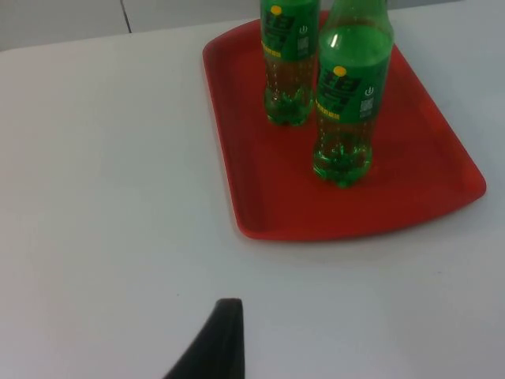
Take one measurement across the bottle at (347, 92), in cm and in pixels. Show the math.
Actual span ≈ 5.7 cm
Endpoints: (317, 91), (382, 94)
Span in the image = √((382 − 317)² + (94 − 91)²) = 65 px
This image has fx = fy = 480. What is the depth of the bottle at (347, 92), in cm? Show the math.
Distance from the camera = focal length × actual span / span in the image = 480 × 5.7 / 65 = 42.1 cm
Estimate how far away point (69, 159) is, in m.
0.558
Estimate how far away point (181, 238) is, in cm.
48.1
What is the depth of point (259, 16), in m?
0.742
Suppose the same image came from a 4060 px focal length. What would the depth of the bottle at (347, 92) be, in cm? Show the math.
Distance from the camera = focal length × actual span / span in the image = 4060 × 5.7 / 65 = 356.0 cm
